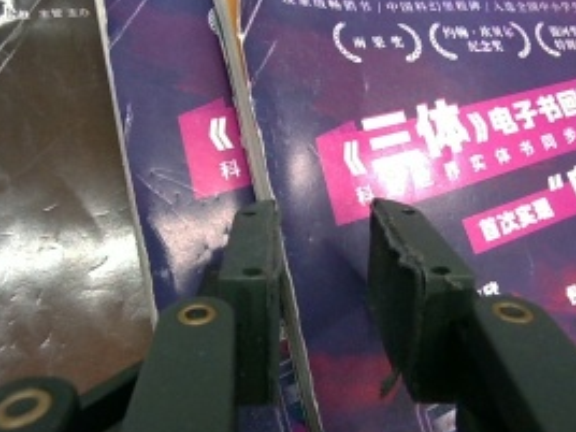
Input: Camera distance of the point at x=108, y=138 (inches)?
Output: 5.0 in.
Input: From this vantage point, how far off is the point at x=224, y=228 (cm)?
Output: 10.5 cm.
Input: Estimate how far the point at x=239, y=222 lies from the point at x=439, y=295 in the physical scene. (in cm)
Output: 4.0 cm.
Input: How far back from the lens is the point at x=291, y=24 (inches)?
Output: 4.9 in.
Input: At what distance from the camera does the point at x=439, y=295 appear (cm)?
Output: 7.1 cm.
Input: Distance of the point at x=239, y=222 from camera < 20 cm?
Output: Yes.
